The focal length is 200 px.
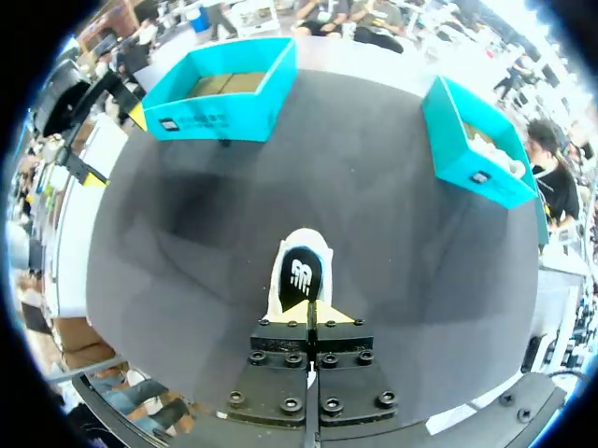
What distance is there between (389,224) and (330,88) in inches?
16.34

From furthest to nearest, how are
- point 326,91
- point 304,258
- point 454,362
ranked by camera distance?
point 326,91, point 454,362, point 304,258

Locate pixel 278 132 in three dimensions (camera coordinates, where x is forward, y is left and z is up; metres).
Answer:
(0.412, 0.078, 0.226)

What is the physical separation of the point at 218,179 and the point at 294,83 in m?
0.360

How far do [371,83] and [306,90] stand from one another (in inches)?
8.47

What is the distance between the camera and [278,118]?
42.2cm

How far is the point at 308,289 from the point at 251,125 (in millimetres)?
334

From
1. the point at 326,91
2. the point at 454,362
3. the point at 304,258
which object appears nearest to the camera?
the point at 304,258

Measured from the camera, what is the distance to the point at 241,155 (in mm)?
395

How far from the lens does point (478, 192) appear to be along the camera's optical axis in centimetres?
39.6

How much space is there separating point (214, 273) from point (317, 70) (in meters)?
0.641

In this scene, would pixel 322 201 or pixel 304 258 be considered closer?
pixel 304 258

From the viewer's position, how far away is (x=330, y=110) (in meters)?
0.433

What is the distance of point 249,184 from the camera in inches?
14.98

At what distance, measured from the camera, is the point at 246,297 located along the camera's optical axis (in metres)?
0.332

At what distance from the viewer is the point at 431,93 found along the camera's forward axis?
394 millimetres

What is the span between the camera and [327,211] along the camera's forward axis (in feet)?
1.227

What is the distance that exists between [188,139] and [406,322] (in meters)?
0.674

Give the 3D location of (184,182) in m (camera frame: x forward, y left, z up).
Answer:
(0.378, 0.297, 0.109)

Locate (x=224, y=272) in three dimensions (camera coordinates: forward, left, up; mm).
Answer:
(340, 166, -81)

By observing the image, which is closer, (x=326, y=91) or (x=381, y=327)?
(x=381, y=327)

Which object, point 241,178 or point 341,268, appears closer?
point 341,268

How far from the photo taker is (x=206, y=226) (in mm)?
358
